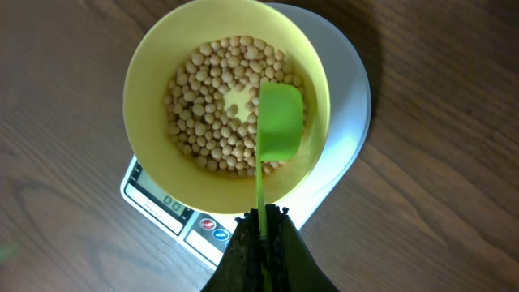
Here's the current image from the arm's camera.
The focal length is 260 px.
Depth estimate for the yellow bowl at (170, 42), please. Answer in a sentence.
The z-distance from the camera to the yellow bowl at (170, 42) is 0.165 m.
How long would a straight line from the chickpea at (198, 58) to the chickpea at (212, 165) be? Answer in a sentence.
The vector from the chickpea at (198, 58) to the chickpea at (212, 165) has a length of 0.073 m.
